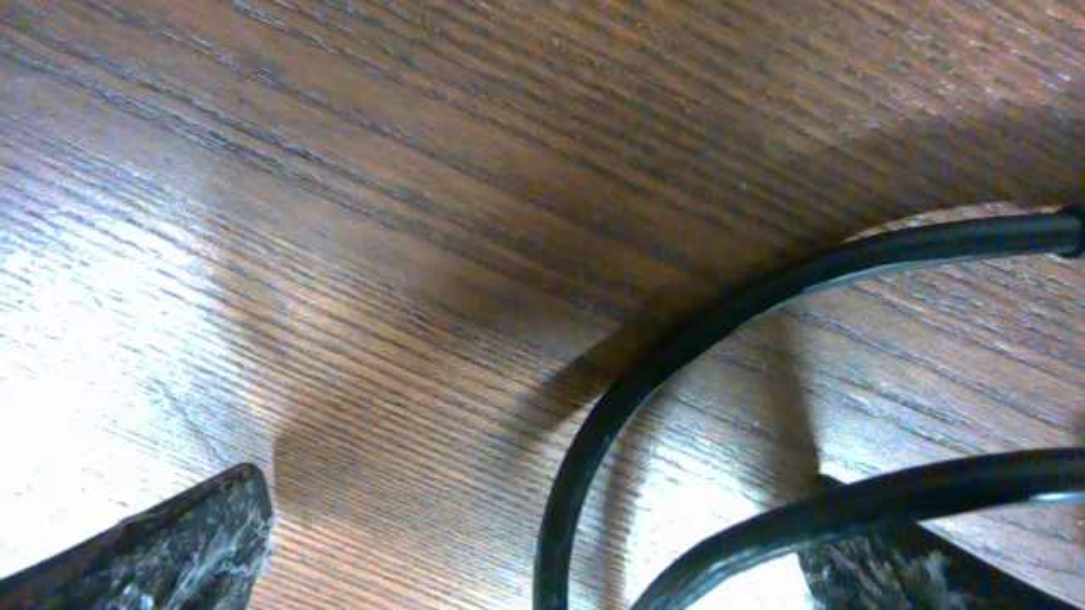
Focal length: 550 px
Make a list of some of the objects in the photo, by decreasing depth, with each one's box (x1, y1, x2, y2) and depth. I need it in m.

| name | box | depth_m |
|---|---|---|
| black cable | [634, 449, 1085, 610] | 0.079 |
| black cable | [534, 208, 1085, 610] | 0.077 |

